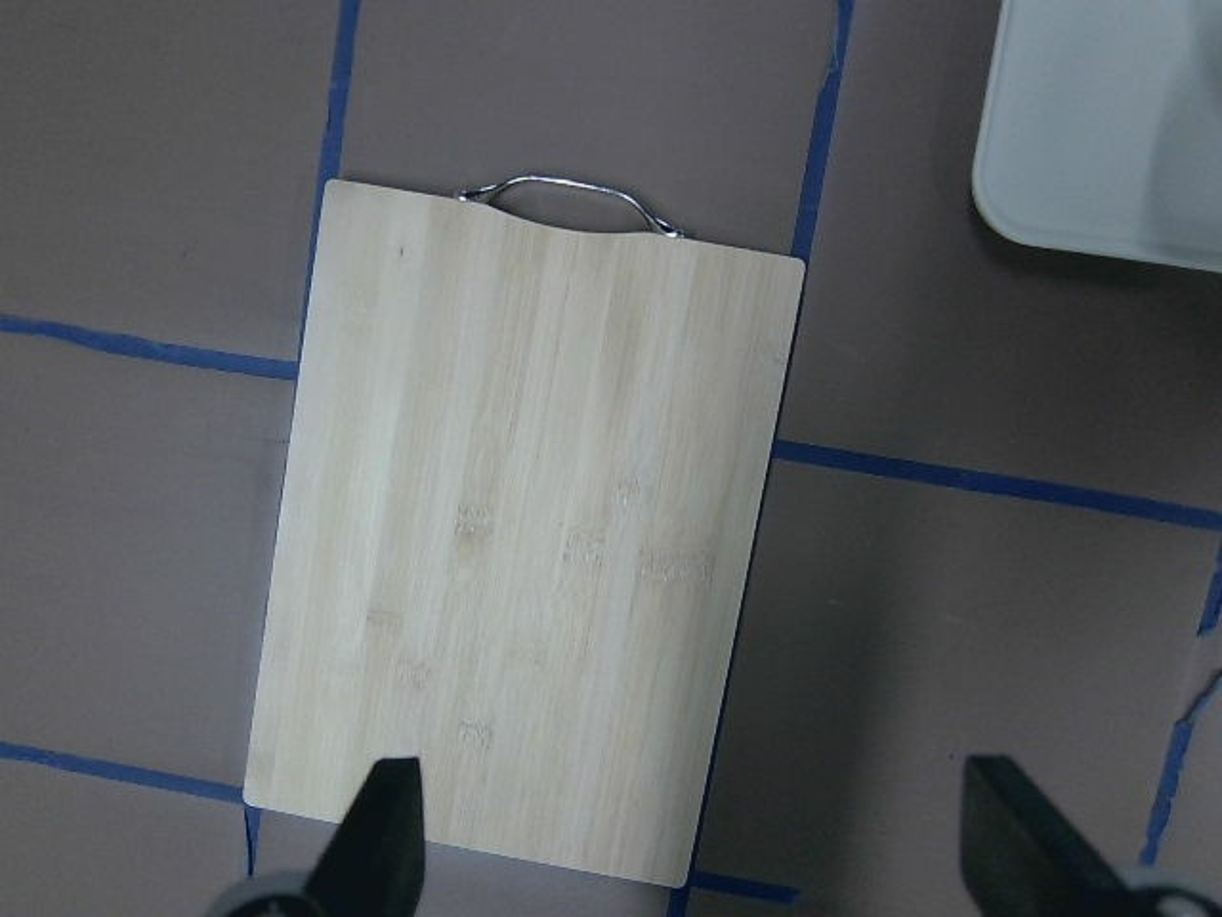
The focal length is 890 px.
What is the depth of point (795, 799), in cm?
47.4
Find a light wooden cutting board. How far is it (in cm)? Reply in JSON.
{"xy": [537, 415], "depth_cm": 45.1}
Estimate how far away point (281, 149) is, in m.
0.451
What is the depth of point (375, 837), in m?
0.121
